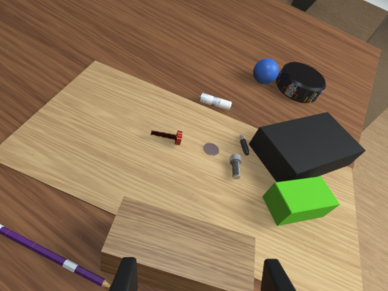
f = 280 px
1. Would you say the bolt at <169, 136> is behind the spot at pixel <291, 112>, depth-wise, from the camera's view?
no
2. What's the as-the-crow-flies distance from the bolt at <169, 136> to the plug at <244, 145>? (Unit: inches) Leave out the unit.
4
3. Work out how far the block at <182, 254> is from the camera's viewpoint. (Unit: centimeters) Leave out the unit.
24
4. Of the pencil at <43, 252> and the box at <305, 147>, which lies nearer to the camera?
pencil
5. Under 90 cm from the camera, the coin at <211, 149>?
yes
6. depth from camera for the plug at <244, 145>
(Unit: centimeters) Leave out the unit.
41
